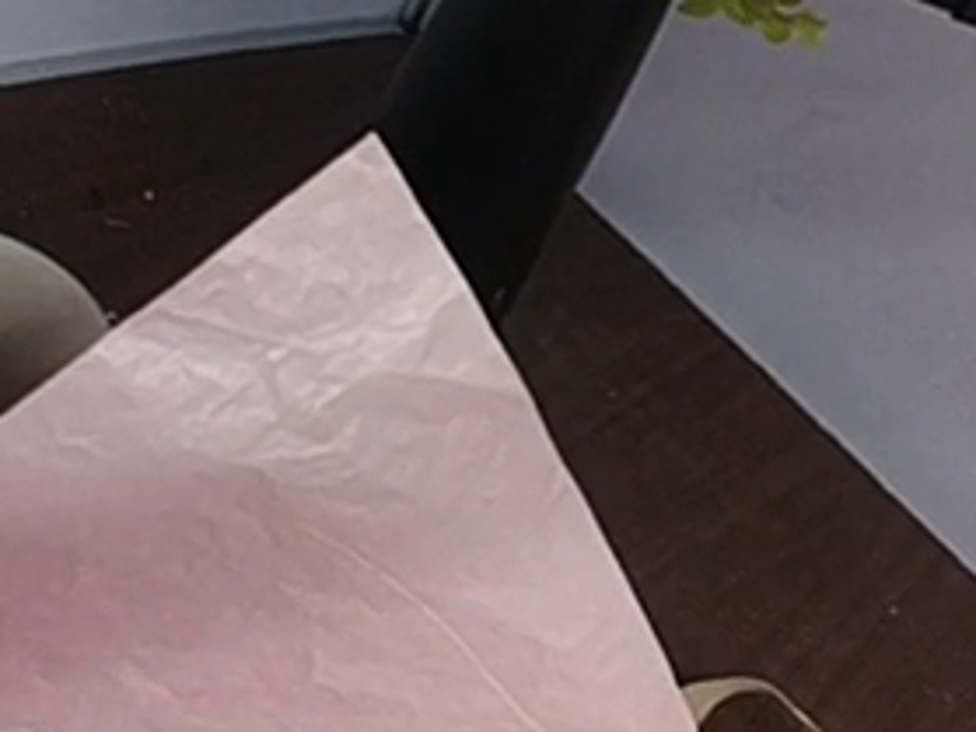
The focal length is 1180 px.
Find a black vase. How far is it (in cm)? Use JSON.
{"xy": [505, 92], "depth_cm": 41.8}
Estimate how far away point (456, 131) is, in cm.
42.5
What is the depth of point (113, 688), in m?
0.278
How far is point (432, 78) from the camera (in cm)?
42.4
